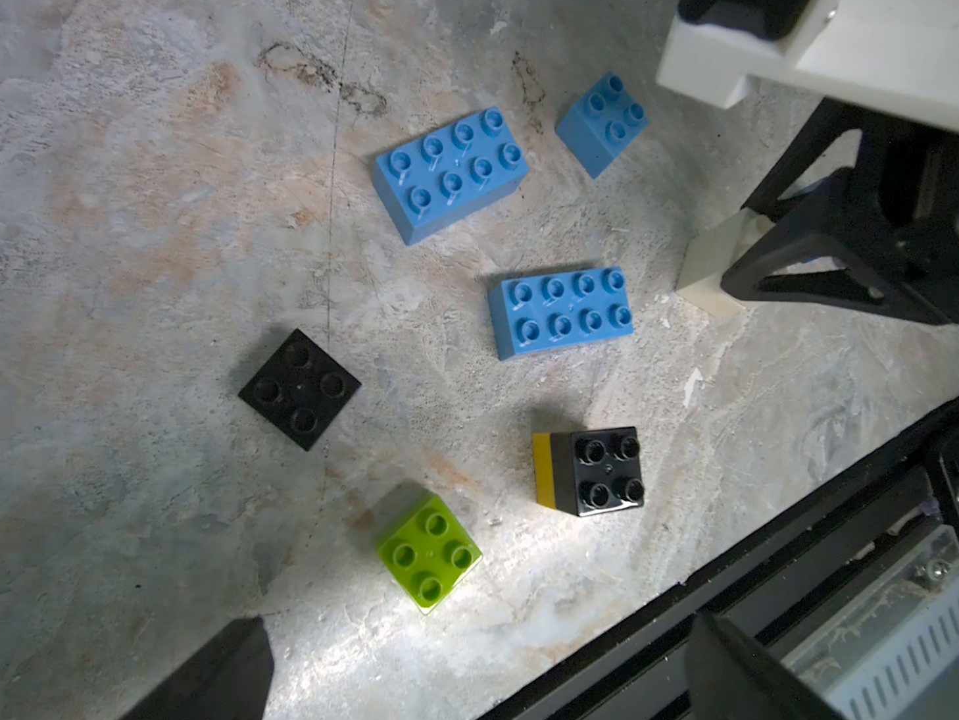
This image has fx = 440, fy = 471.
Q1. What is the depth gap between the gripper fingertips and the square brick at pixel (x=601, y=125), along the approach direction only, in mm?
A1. about 189 mm

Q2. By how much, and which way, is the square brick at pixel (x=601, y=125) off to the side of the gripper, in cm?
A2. right 6.2 cm

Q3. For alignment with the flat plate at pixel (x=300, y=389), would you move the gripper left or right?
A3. left

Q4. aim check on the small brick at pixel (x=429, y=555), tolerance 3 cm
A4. no

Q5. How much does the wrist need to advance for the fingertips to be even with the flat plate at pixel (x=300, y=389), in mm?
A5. about 85 mm

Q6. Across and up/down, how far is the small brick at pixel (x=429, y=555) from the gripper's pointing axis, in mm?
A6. left 18 mm, then down 46 mm

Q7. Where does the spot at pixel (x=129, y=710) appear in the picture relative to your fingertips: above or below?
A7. below

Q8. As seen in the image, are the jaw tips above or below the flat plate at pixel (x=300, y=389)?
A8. below

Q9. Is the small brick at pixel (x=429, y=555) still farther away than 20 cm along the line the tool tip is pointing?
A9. no

